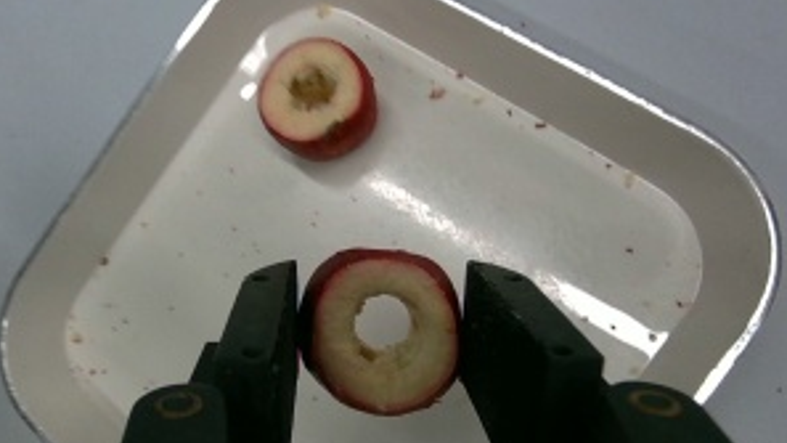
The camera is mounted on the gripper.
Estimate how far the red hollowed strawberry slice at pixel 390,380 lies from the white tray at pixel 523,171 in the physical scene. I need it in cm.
8.1

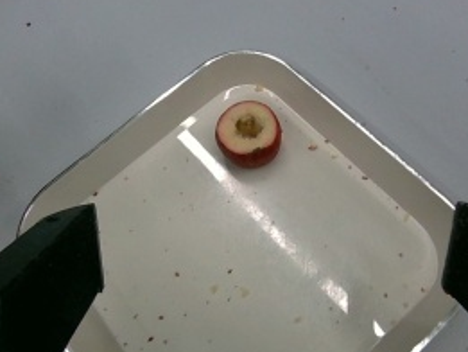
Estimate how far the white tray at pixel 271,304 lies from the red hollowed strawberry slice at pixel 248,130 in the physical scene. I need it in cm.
7.6

